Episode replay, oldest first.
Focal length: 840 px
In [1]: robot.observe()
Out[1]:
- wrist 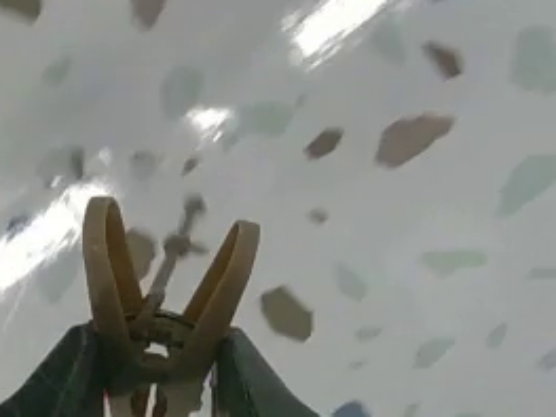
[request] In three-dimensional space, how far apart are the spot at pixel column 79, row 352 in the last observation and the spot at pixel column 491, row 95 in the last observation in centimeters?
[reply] The spot at pixel column 79, row 352 in the last observation and the spot at pixel column 491, row 95 in the last observation are 14 centimetres apart.
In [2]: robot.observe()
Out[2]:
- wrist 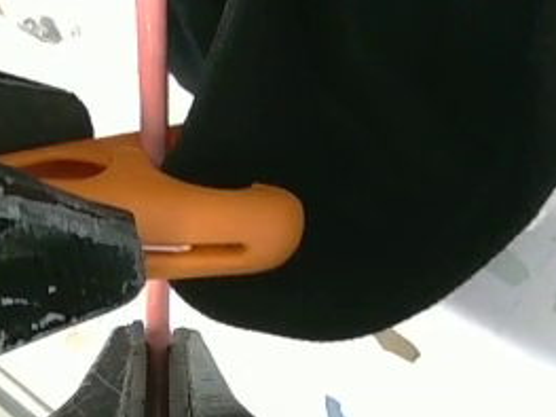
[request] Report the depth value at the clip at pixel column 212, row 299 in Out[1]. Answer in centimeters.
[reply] Looking through the camera, the clip at pixel column 212, row 299 in Out[1] is about 14 centimetres away.
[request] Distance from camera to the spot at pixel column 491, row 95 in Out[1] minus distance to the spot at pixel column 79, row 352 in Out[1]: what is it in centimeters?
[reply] The depth of the spot at pixel column 491, row 95 in Out[1] minus the depth of the spot at pixel column 79, row 352 in Out[1] comes out to 10 centimetres.
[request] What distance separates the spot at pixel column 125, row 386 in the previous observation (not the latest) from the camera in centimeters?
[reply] The distance from the camera to the spot at pixel column 125, row 386 in the previous observation (not the latest) is 13 centimetres.
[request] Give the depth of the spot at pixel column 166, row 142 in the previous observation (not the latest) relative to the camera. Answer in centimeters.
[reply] The picture puts the spot at pixel column 166, row 142 in the previous observation (not the latest) at a depth of 22 centimetres.
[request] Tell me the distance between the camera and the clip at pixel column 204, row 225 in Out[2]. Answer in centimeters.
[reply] Measured from the camera, the clip at pixel column 204, row 225 in Out[2] is 11 centimetres away.
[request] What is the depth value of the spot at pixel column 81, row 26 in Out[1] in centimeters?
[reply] The camera sees the spot at pixel column 81, row 26 in Out[1] at a depth of 20 centimetres.
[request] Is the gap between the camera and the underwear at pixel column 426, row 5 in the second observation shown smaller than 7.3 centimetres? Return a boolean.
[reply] False
